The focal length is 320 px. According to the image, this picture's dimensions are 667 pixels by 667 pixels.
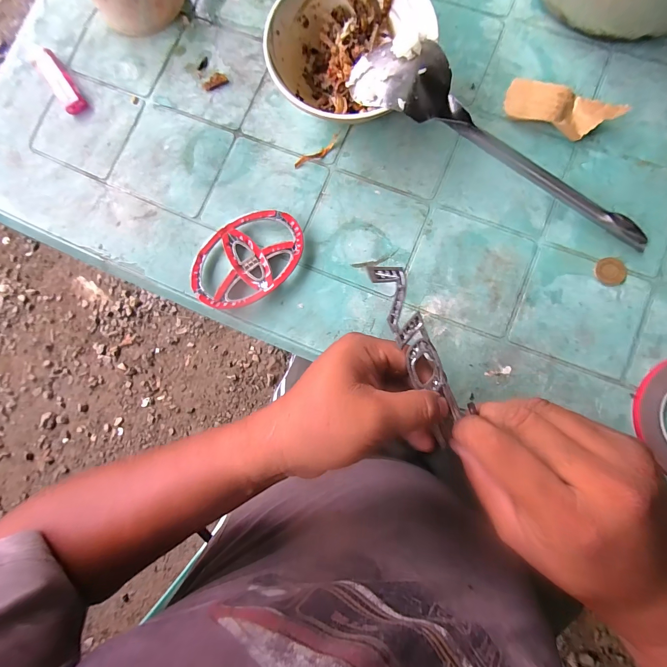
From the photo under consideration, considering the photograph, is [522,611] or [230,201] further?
[230,201]

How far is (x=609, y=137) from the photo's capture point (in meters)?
0.305

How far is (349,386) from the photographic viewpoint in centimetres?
20.0

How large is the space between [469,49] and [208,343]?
94.3cm

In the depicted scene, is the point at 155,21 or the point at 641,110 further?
the point at 155,21

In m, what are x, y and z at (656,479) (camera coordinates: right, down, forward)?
(0.163, 0.074, 0.161)

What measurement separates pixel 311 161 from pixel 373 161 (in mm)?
63

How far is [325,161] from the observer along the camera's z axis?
323mm

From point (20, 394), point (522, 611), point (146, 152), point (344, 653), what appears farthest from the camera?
point (20, 394)

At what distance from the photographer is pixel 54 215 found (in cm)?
32.7

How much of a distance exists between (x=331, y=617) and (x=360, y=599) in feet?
0.086

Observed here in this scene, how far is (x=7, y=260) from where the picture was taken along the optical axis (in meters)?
1.129

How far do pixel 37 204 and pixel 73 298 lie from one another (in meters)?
0.961

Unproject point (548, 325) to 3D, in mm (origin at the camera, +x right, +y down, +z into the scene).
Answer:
(197, -8, 291)

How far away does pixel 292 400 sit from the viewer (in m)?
0.208

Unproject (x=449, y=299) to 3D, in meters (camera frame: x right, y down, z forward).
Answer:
(0.109, -0.032, 0.301)

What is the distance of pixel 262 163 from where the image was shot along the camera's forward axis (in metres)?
0.327

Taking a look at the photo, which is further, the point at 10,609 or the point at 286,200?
the point at 286,200

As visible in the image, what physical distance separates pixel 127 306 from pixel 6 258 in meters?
0.520

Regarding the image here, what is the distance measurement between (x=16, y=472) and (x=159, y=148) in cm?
123.9

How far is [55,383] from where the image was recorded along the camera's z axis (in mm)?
1017

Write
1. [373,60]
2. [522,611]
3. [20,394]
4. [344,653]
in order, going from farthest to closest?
[20,394]
[373,60]
[522,611]
[344,653]

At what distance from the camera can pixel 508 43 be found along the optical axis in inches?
12.77
